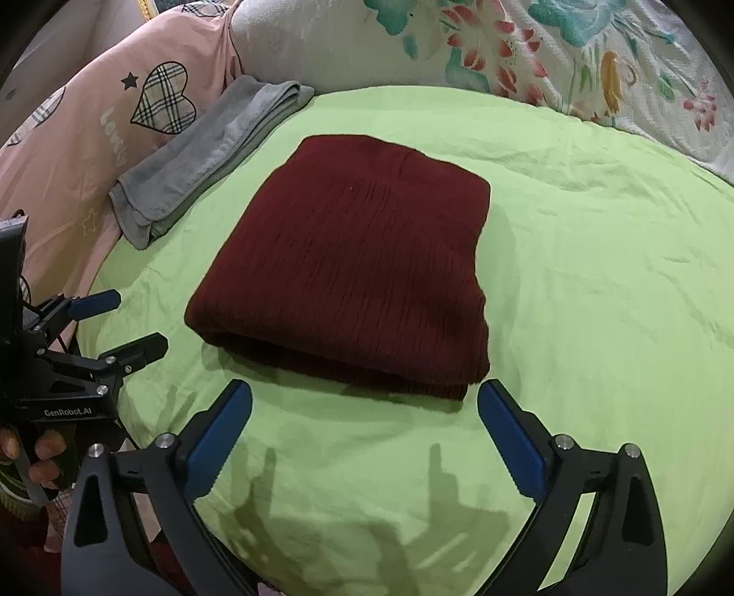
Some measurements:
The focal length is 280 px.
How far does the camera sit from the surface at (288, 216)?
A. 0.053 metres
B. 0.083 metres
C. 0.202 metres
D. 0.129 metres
C
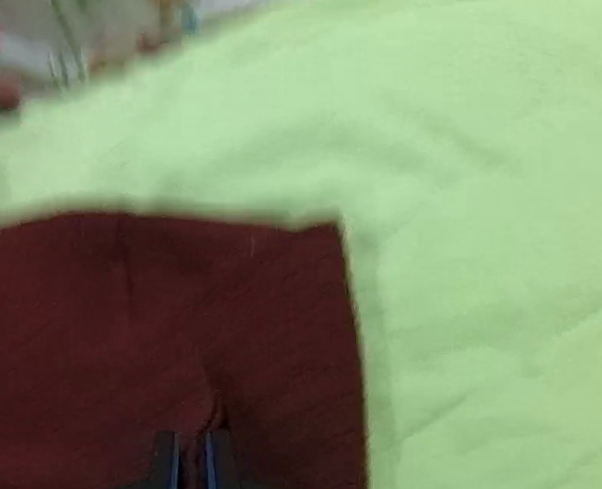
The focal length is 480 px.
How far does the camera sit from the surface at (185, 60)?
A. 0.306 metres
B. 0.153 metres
A
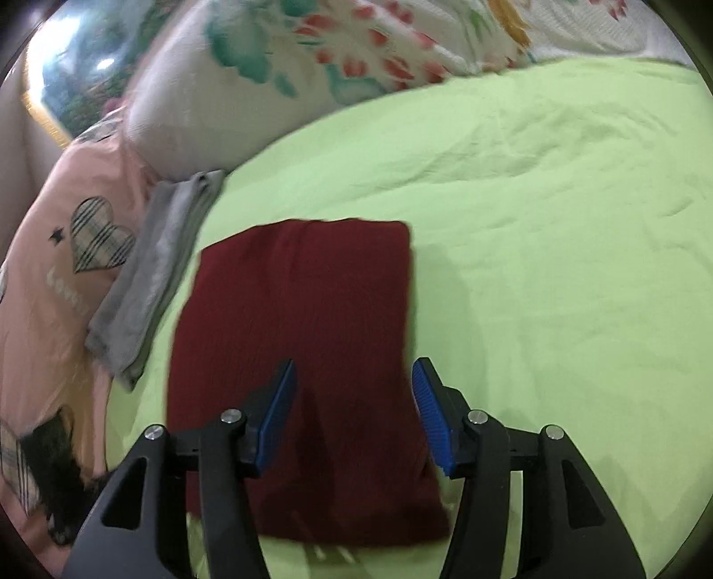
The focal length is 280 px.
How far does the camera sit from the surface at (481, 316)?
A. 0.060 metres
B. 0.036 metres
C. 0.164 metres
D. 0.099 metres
C
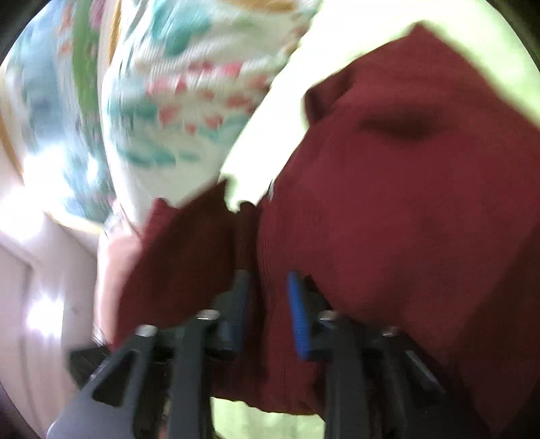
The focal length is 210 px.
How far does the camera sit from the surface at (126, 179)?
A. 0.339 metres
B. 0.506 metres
B
